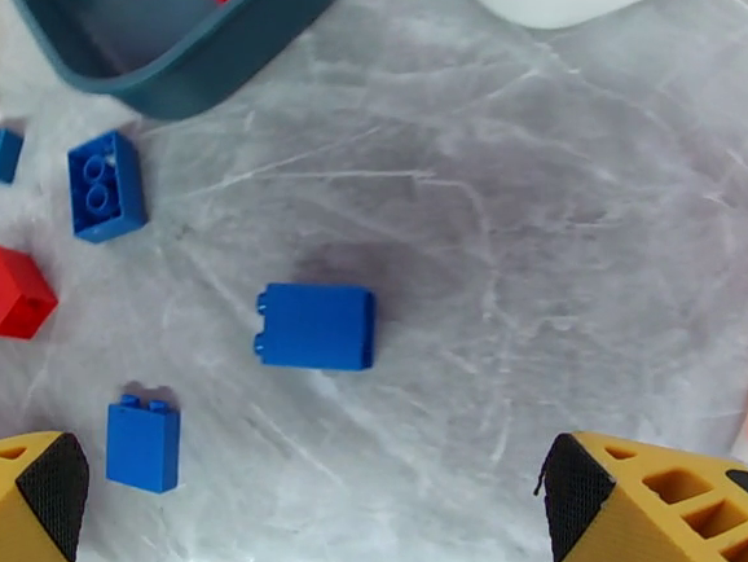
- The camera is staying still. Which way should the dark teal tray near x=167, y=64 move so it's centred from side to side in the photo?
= right
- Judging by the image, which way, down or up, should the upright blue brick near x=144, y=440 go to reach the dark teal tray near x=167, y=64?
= up
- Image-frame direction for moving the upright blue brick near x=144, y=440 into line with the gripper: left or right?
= right
